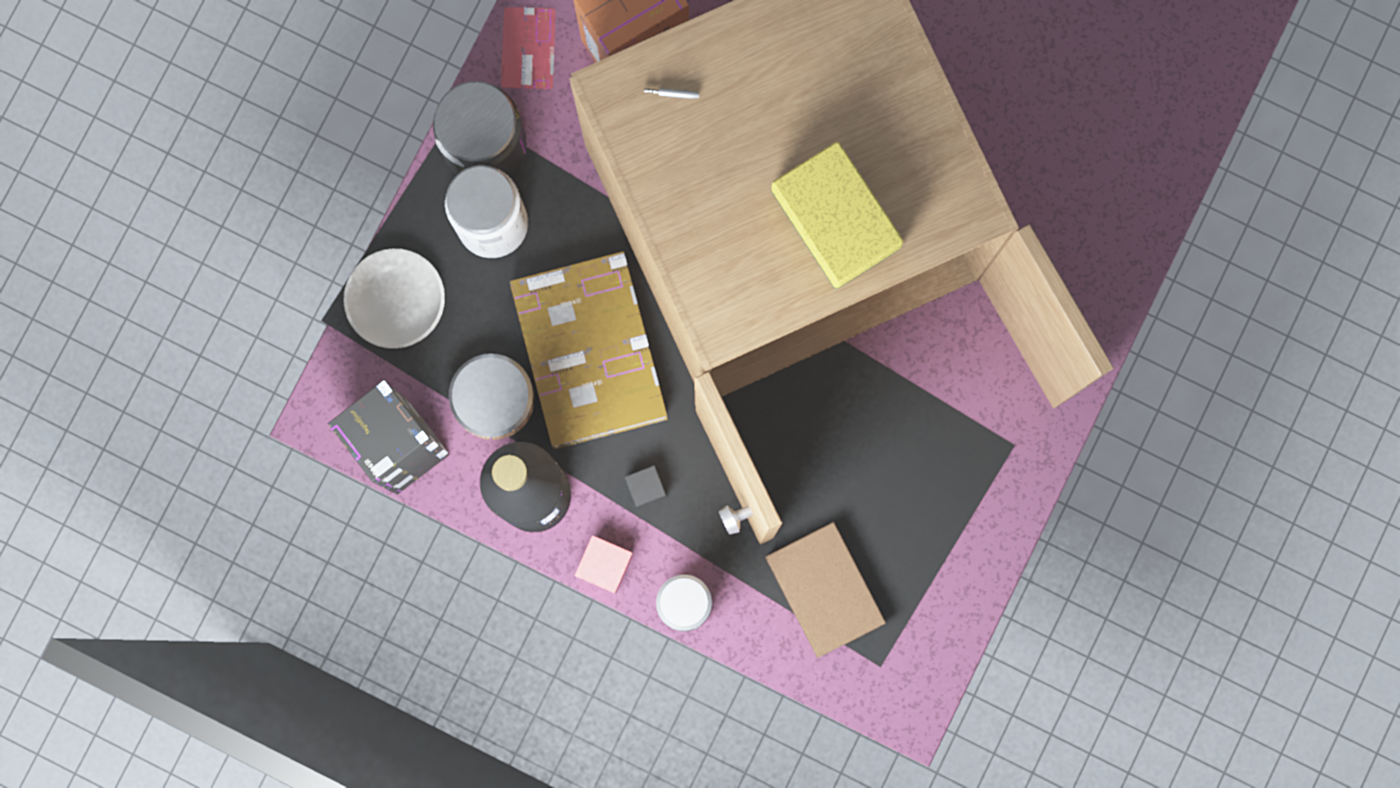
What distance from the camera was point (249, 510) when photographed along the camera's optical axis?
115.94 inches

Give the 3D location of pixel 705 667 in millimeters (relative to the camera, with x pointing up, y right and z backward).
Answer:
(-353, 7, -2921)

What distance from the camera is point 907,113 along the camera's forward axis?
6.800 feet

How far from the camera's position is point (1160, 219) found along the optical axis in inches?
92.42

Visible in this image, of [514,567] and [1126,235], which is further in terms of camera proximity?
[514,567]

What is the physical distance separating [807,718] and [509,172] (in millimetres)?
929

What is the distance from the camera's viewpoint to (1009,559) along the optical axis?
7.572 feet

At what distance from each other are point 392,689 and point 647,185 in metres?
1.084

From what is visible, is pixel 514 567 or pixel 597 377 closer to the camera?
pixel 597 377

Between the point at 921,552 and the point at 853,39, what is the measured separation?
54.5 cm

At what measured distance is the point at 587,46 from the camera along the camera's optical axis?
2.348m

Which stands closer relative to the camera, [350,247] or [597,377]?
[597,377]

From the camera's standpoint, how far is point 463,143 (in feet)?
7.390

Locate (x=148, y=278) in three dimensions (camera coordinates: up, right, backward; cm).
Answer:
(15.2, -72.6, -298.0)

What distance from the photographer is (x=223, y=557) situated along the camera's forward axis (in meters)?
2.938

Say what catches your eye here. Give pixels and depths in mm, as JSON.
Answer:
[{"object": "card", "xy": [528, 48], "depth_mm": 2368}]

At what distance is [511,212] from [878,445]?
1.463 feet

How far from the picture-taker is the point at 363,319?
2.327 m
